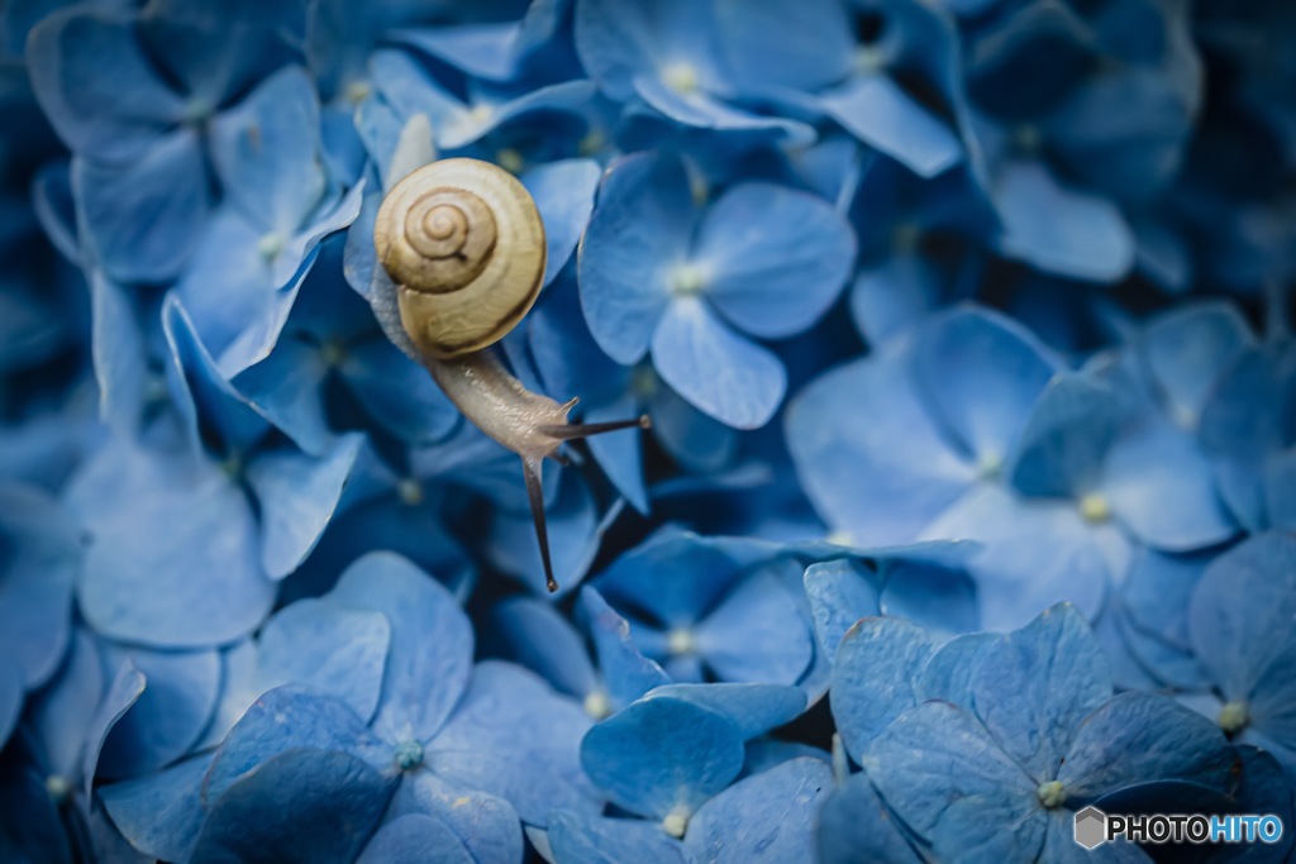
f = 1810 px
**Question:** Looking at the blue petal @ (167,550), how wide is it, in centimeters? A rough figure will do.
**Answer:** I'd put it at 2 centimeters.

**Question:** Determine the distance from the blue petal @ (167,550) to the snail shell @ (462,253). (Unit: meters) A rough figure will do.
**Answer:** Looks like 0.04 meters.

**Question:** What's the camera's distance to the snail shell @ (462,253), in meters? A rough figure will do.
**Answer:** 0.15 meters.

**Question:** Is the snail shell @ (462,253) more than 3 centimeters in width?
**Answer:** no

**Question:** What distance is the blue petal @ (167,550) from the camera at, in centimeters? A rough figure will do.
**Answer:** Its depth is about 17 centimeters.

